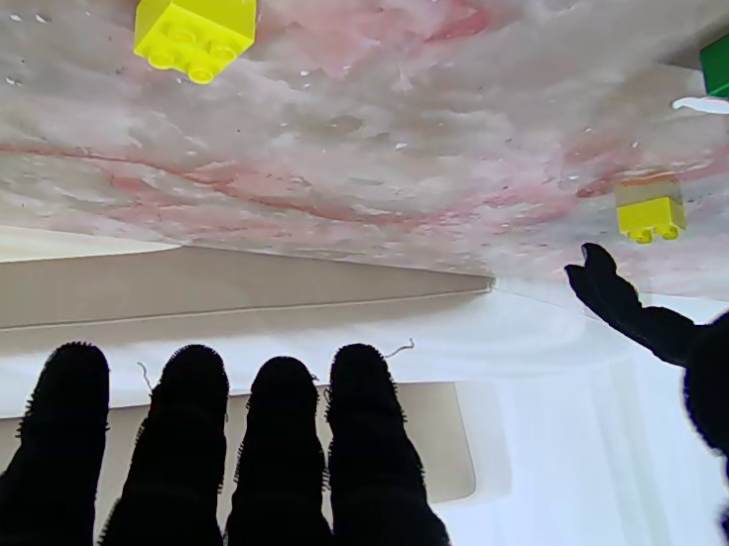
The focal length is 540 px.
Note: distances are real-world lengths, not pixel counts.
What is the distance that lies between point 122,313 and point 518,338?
463 mm

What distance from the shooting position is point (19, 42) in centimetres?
20.5

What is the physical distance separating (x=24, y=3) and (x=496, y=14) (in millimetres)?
174

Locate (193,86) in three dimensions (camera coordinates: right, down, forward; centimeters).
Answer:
(-7.9, -8.6, 24.3)

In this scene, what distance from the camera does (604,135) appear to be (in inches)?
12.36

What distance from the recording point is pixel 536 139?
314 millimetres

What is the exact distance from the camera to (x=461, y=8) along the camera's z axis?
0.673ft

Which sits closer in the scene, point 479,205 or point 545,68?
point 545,68

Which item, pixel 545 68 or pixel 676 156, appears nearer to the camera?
pixel 545 68

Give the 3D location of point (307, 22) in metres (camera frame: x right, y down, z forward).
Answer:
(-0.022, -0.095, 0.206)

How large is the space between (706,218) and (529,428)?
12.29 inches

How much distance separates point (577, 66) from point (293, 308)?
1.160 ft

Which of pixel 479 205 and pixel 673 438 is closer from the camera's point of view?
pixel 479 205

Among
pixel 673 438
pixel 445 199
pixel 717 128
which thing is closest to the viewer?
pixel 717 128

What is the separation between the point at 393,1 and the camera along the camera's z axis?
198 mm

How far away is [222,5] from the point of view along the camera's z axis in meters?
0.178

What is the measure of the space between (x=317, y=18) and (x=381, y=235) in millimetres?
296

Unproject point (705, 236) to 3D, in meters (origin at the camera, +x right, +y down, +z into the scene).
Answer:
(0.283, -0.030, 0.513)

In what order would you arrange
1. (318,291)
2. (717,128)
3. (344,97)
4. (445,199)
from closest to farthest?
(344,97) → (717,128) → (445,199) → (318,291)

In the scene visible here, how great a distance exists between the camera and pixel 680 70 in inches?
10.09

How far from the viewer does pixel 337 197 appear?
393mm

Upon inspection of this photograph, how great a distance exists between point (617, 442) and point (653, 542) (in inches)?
4.93

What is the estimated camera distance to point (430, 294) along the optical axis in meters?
0.629
